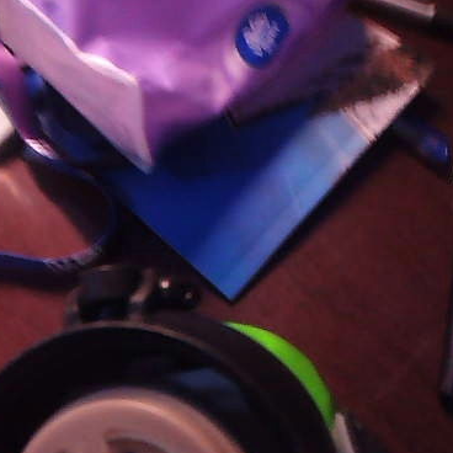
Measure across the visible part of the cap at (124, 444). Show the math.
Real size ≈ 3.2 cm
Opposite edges: (26, 444), (239, 444)
Size in pixels = 239 - 26 = 213 px
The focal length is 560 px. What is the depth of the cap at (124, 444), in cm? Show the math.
Distance = focal length * real size / size in pixels = 560 * 3.2 / 213 = 8.4 cm
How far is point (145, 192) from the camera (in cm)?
26.1
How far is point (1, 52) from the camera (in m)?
0.273
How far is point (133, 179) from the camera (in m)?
0.264
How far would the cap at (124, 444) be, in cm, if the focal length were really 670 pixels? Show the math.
Distance = focal length * real size / size in pixels = 670 * 3.2 / 213 = 10.1 cm
